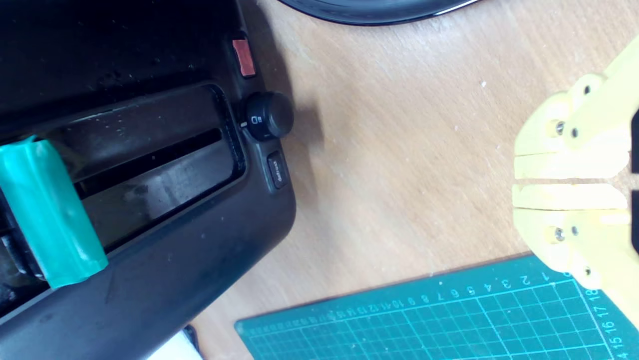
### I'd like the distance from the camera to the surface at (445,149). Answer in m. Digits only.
0.286

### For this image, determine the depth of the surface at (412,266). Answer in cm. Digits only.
34.3

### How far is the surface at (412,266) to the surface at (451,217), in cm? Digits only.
6.5

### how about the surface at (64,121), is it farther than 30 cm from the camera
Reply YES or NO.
NO.

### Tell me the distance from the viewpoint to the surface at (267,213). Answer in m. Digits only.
0.308

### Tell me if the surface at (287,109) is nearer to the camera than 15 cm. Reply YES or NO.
NO.

